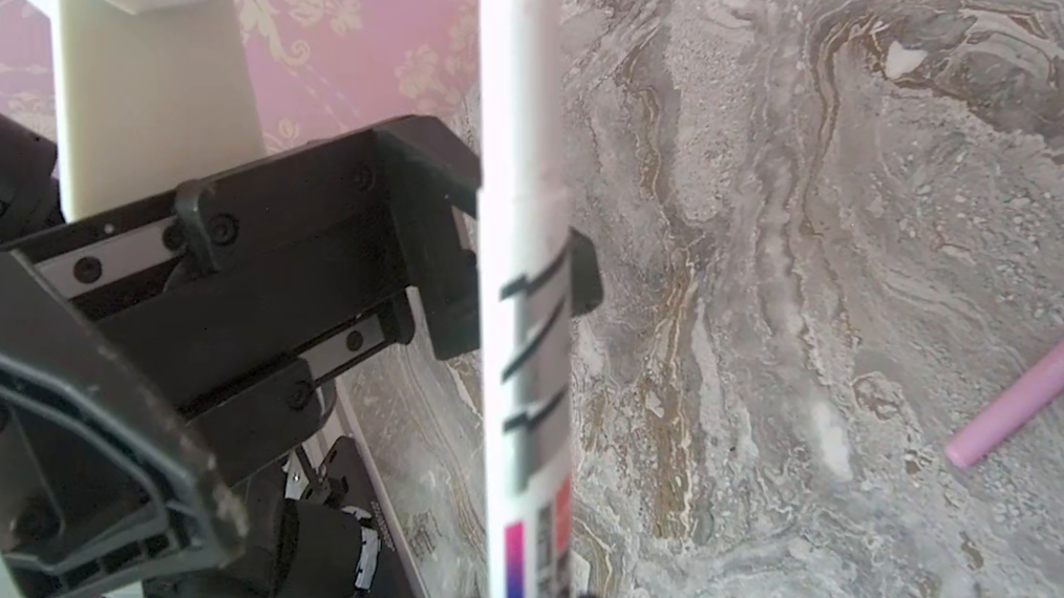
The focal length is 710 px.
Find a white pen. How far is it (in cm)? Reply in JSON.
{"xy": [520, 168], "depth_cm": 7.7}
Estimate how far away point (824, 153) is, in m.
0.36
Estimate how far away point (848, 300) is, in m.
0.32
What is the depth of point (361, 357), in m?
0.21
